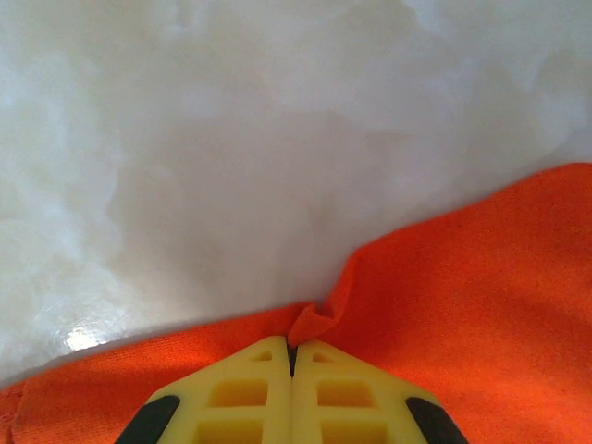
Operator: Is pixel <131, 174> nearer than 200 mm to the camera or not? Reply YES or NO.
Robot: YES
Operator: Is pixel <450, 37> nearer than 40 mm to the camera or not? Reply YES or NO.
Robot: NO
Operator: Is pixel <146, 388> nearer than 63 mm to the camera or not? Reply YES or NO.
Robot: NO
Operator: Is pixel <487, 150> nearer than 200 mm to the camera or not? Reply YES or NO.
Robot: YES
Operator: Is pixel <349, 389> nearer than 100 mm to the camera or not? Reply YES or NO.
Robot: YES
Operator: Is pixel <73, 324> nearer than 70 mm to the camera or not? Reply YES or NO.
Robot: NO
